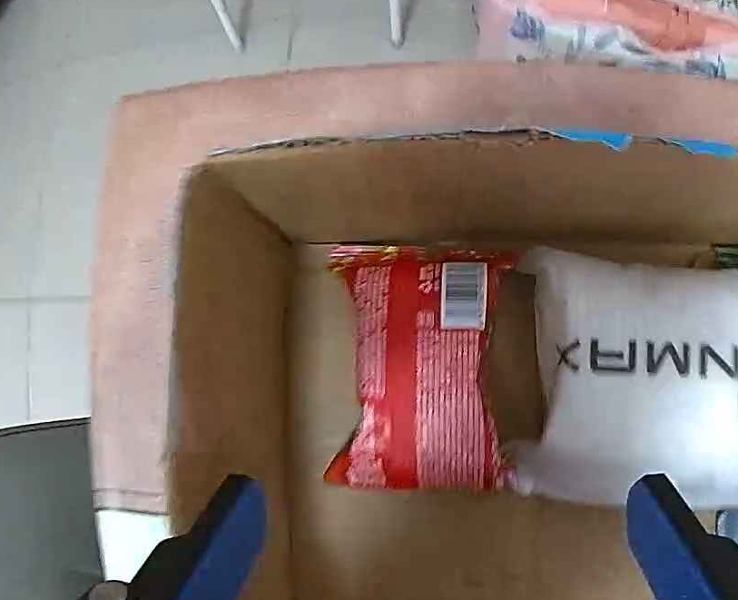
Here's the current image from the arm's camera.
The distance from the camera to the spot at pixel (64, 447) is 30 centimeters.
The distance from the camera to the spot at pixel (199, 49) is 113 centimeters.
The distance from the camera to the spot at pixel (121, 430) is 28 centimeters.
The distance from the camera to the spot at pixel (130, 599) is 7 centimeters.
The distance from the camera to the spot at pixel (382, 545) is 25 centimeters.
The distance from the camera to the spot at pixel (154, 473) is 28 centimeters.
